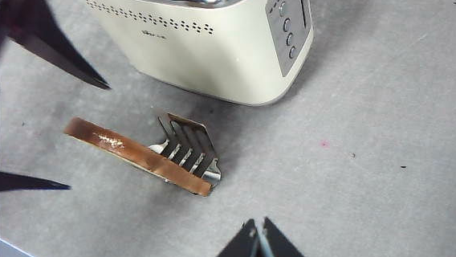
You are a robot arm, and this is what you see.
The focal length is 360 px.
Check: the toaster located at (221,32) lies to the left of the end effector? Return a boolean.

True

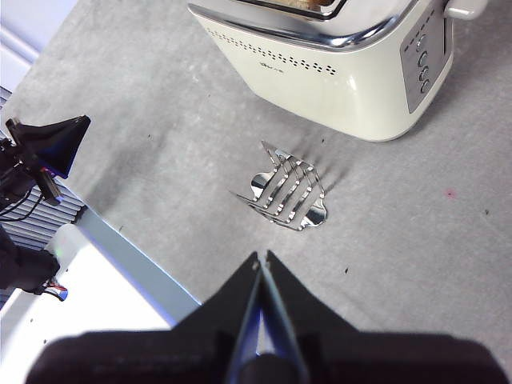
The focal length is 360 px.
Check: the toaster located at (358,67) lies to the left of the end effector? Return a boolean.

False

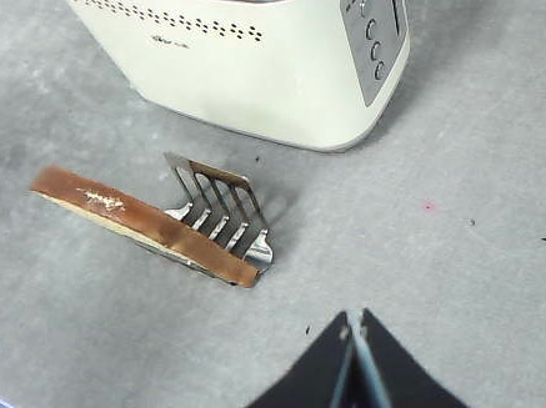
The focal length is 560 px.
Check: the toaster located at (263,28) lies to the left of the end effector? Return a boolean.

True

